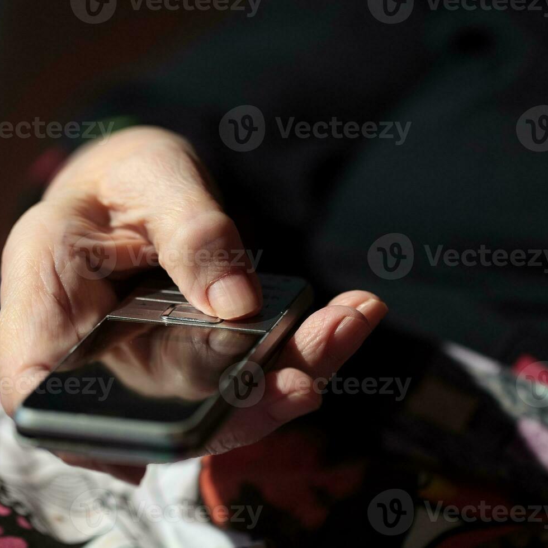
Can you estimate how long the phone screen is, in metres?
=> 0.057 m.
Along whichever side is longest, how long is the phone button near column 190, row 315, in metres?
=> 0.015 m.
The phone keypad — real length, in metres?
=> 0.050 m.
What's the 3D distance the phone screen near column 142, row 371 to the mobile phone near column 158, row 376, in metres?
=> 0.005 m.
